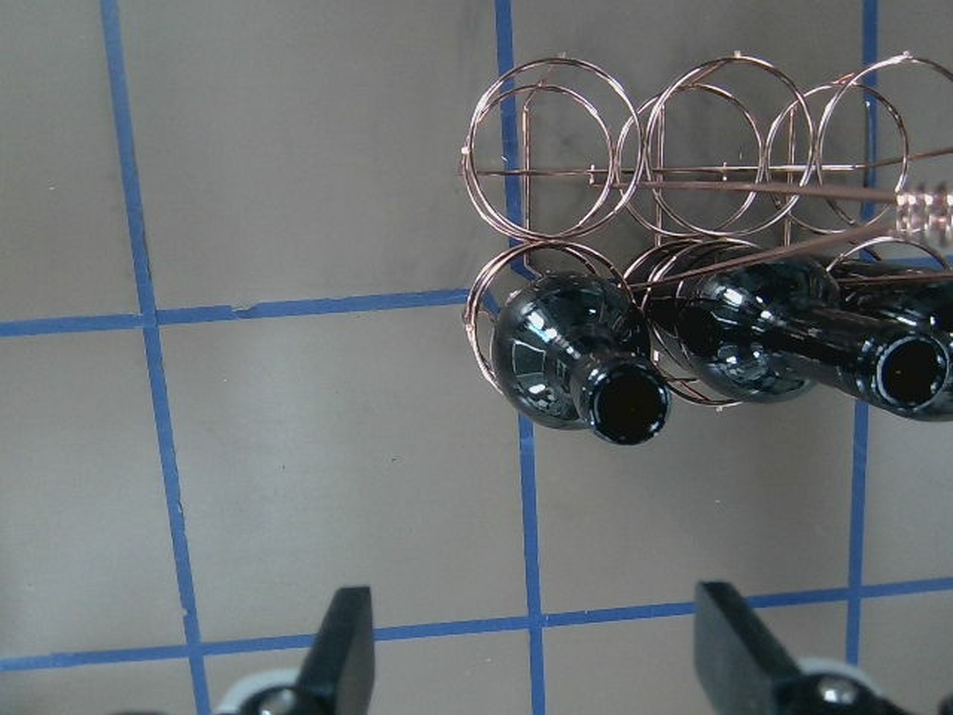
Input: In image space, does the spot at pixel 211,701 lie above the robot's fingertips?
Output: Nope
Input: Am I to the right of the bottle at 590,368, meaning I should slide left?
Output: Nope
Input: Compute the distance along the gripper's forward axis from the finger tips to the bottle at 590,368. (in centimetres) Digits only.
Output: 7.2
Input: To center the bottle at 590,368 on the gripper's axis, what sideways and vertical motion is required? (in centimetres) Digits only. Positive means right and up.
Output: 2.4, 4.9
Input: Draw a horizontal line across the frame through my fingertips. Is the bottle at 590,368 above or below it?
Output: Above
